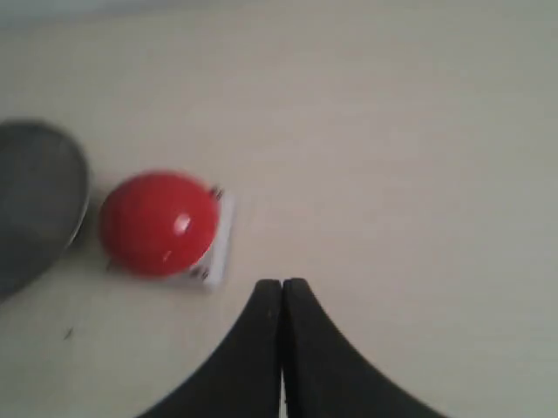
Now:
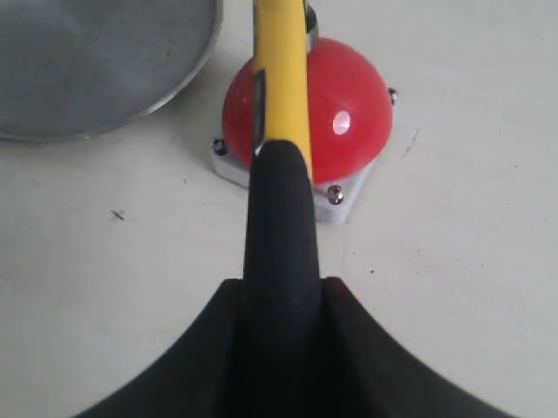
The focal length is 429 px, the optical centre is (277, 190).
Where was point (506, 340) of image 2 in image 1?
hidden
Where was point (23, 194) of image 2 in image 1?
out of view
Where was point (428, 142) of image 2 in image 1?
[266, 199]
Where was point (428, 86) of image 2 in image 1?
[258, 156]
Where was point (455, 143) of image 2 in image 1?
[284, 194]
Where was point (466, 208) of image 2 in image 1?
[300, 240]
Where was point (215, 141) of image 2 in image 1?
[111, 259]
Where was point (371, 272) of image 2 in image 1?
hidden
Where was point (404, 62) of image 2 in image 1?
[238, 142]
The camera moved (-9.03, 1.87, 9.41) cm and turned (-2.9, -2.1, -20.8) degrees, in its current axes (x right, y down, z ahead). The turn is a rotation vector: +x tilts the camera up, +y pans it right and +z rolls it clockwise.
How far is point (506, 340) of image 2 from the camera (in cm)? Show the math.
In image 1: hidden, so can't triangulate
Depth ≈ 21.3 cm
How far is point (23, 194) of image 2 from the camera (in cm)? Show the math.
In image 1: out of view, so can't triangulate
Depth ≈ 26.8 cm
